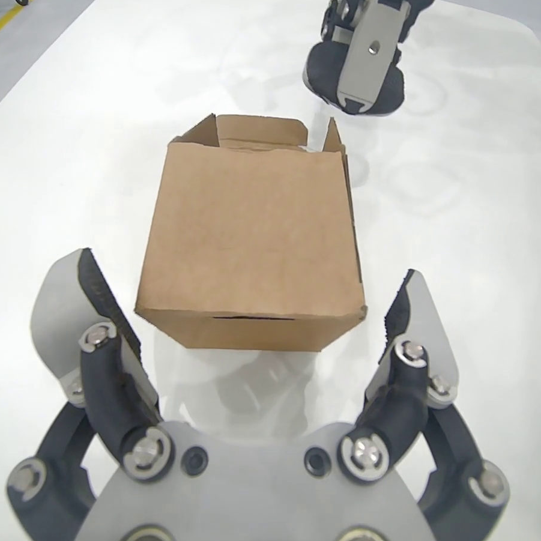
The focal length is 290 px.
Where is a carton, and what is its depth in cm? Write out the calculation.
Location: (254, 236)
Edge pixels: (150, 229), (355, 236)
Size in the image = √((355 - 150)² + (236 - 229)²) = 205 px
Physical size ≈ 7.8 cm
Depth = focal length · physical size / size in the image = 290 · 7.8 / 205 = 11.0 cm
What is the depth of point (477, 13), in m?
0.37
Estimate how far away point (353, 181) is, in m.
0.23
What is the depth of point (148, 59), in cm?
29.2
